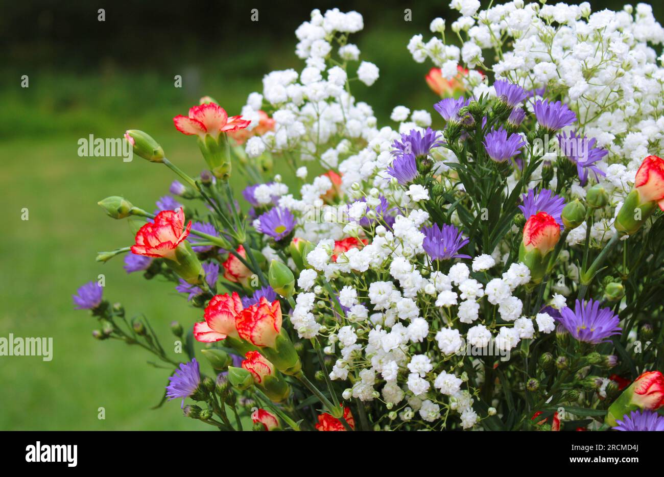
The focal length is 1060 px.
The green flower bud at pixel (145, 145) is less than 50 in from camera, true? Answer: yes
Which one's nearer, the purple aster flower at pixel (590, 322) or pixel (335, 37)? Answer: purple aster flower at pixel (590, 322)
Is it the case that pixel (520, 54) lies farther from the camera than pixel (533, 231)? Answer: yes
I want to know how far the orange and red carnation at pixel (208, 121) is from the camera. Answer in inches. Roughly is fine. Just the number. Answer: 22
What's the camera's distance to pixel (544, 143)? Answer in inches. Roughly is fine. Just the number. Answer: 20
